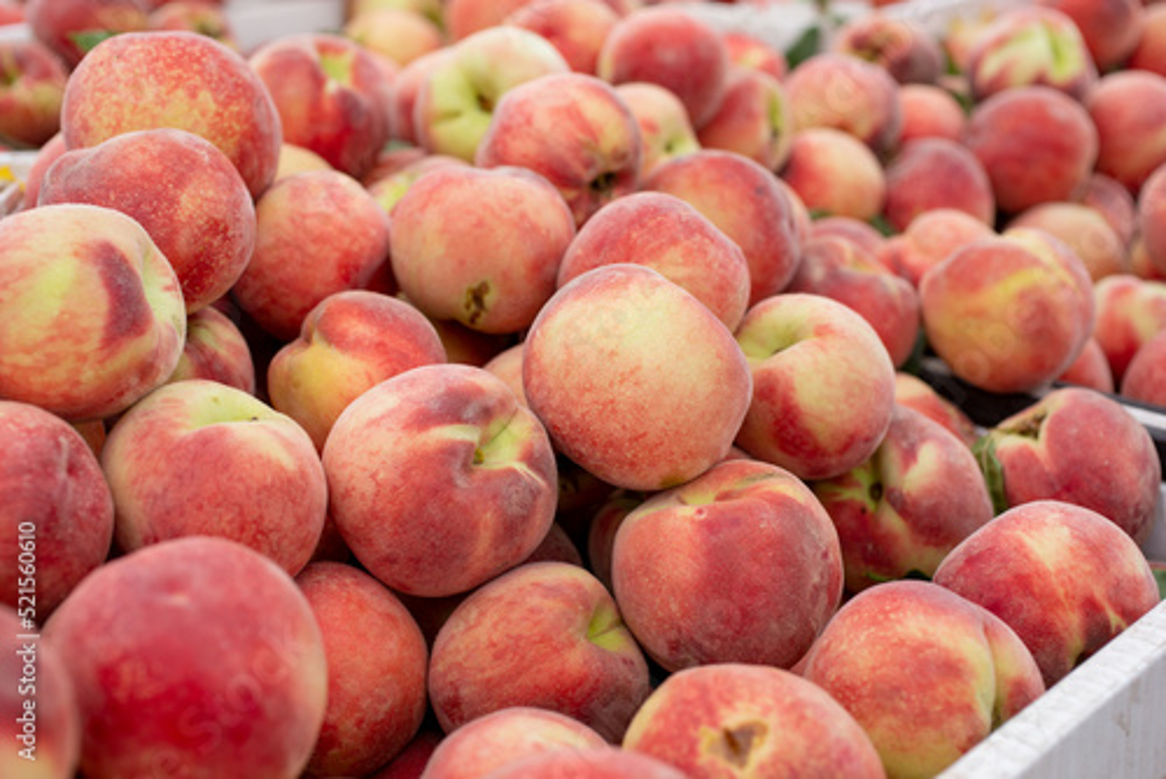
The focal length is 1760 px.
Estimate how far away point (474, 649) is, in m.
0.517
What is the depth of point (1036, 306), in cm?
70.0
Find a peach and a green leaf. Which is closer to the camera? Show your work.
Peach: at (439, 479), depth ≈ 51.4 cm
Green leaf: at (992, 472), depth ≈ 65.4 cm
Depths: 51.4 < 65.4
Closer: peach
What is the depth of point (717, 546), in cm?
52.1
